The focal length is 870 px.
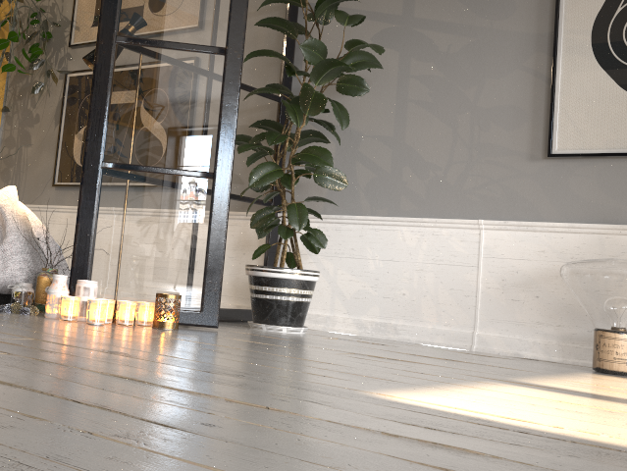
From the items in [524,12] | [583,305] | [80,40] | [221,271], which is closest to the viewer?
[583,305]

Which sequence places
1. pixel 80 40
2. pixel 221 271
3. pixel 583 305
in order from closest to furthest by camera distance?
pixel 583 305 → pixel 221 271 → pixel 80 40

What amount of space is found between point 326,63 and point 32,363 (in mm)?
2146

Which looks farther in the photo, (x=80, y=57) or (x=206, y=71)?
(x=80, y=57)

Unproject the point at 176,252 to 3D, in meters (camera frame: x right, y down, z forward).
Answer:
(-0.59, 0.07, 3.69)

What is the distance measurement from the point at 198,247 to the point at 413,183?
1199 millimetres

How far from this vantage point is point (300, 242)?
4.67 m

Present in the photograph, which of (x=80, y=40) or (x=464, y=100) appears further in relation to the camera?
(x=80, y=40)

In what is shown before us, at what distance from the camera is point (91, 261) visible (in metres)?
3.63

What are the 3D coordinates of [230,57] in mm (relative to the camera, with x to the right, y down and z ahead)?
(-365, -781, 3752)

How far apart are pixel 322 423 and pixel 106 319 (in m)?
2.03

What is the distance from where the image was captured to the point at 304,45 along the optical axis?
3738 mm

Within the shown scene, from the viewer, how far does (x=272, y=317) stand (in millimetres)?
4025

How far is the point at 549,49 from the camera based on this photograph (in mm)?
3992

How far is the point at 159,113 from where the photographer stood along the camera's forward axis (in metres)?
3.70

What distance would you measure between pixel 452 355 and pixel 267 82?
1.86 m

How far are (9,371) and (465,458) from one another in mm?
965

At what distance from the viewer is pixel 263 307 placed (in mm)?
4039

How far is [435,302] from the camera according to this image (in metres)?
4.20

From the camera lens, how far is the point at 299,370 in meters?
2.44

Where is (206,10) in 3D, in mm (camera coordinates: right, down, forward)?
(-470, -993, 3752)

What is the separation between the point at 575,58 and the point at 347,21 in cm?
102

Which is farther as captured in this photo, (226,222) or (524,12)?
(524,12)
